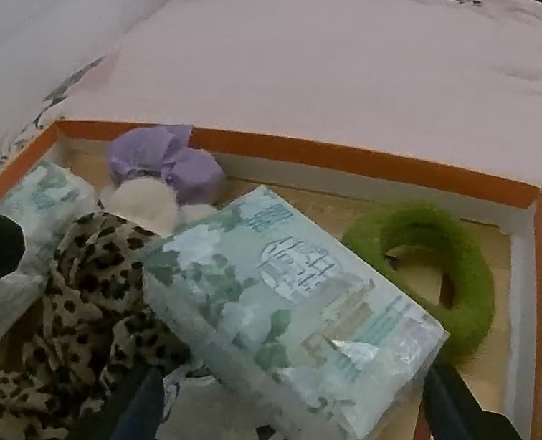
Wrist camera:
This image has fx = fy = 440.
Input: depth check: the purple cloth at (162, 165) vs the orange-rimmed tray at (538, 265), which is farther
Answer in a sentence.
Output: The purple cloth sits farther back.
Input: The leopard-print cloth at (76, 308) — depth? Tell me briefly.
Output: Maybe 5 inches.
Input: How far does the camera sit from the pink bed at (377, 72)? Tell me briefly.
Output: 14 inches.
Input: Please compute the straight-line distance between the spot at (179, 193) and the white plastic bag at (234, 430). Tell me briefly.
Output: roughly 5 inches
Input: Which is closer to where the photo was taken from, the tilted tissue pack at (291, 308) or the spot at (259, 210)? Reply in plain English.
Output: The tilted tissue pack at (291, 308), by the look of it.
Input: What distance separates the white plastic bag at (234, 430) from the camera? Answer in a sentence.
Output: It's about 5 inches away.
